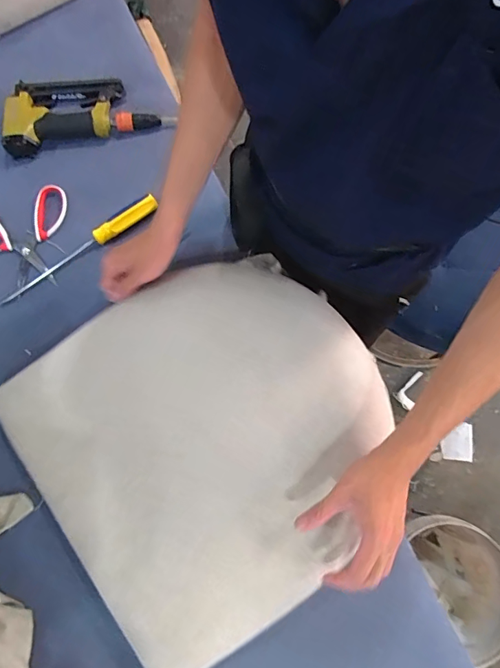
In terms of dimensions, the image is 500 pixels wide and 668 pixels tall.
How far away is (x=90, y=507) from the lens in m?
0.516

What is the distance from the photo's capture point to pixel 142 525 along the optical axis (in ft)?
1.652

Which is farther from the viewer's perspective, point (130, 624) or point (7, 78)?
point (7, 78)

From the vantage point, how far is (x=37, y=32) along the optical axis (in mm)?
768

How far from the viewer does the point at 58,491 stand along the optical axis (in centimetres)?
53.2

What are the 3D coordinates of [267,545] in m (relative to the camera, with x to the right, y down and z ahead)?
(0.020, 0.251, 0.500)

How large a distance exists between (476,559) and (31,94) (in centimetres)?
143.4

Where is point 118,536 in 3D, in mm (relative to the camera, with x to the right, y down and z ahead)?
(-158, 243, 503)

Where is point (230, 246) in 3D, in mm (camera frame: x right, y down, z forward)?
(-32, -141, 688)

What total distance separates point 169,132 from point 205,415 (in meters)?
0.492

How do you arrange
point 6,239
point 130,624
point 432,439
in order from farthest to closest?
1. point 6,239
2. point 130,624
3. point 432,439

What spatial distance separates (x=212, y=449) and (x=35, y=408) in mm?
246

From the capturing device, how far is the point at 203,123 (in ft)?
1.576

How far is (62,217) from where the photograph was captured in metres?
0.692

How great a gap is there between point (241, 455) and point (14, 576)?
36.9cm

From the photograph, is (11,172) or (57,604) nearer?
(57,604)

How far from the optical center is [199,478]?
0.519 metres

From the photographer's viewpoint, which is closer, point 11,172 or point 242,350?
point 242,350

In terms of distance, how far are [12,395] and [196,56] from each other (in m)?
0.481

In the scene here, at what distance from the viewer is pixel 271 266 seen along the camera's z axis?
64.9 centimetres

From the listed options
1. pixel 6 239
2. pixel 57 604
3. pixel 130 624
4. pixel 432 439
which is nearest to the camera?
pixel 432 439

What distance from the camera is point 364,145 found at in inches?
11.60

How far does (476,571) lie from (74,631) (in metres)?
1.012
